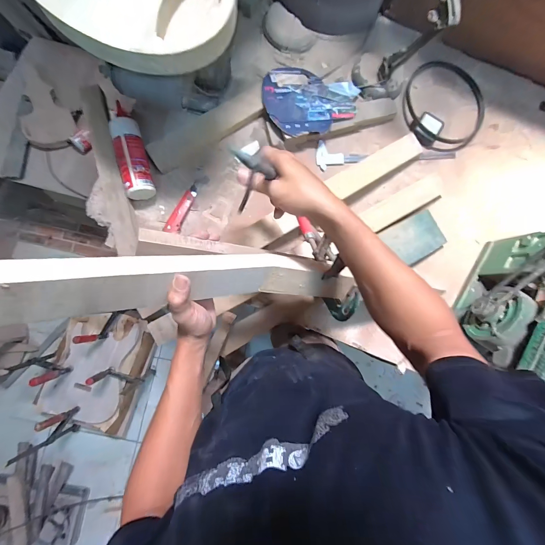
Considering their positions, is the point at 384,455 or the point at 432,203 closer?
the point at 384,455

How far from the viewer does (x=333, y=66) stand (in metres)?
0.762

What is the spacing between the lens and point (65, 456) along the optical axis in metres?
1.285

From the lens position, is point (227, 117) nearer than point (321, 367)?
No

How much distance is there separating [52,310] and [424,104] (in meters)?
0.936

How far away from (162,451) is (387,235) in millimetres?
625

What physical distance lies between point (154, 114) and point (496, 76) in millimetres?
899

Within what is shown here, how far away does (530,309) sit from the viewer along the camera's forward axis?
57.3cm

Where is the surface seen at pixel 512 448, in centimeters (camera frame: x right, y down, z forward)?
(16.4, 12.0, 19.2)

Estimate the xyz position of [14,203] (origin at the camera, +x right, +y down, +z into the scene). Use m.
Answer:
(-1.228, -0.328, 1.339)

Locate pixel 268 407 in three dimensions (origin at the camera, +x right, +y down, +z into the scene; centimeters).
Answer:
(-0.5, 16.4, 34.2)

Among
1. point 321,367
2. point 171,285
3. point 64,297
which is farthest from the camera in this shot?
point 321,367

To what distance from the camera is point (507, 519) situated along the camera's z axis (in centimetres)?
15.8

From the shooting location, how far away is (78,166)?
3.381 ft

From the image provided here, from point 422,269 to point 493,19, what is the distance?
2.078ft

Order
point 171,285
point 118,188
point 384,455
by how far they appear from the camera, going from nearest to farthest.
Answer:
1. point 384,455
2. point 171,285
3. point 118,188

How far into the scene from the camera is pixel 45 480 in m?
1.175

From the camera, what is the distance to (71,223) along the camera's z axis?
1.372 metres

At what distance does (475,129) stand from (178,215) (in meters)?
0.820

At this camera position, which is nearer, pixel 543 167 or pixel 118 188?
pixel 118 188

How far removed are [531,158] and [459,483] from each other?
97.5cm

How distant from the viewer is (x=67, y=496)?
46.75 inches

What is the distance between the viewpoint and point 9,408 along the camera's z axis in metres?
1.298
